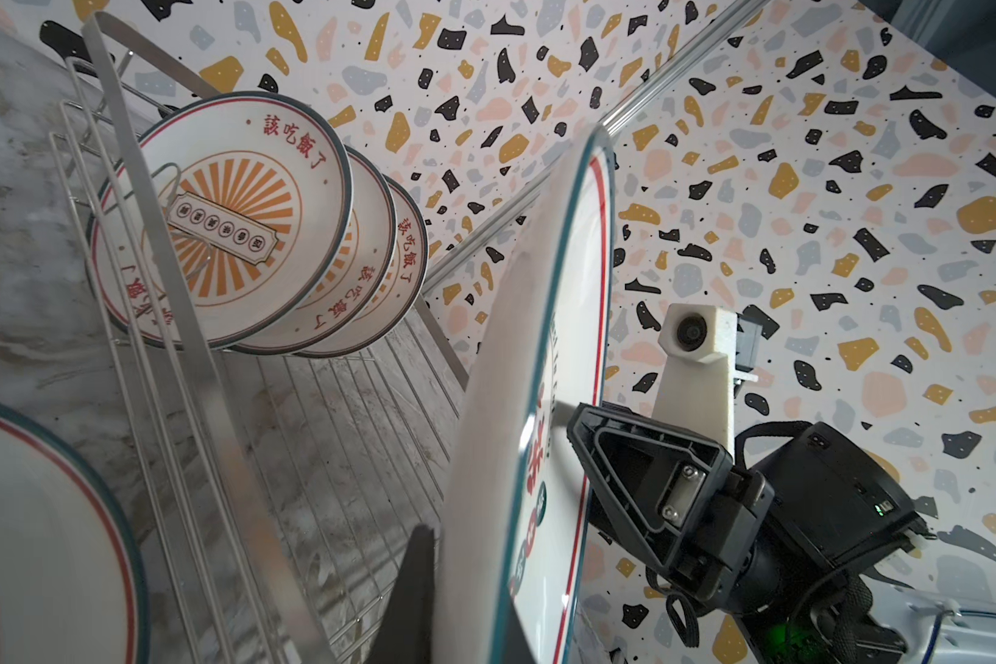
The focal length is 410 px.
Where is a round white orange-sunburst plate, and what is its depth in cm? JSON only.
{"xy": [349, 284], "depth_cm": 31.7}
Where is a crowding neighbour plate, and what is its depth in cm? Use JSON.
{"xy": [3, 558], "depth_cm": 16.1}
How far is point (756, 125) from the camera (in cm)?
76.6
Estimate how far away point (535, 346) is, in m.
0.076
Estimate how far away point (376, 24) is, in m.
0.523
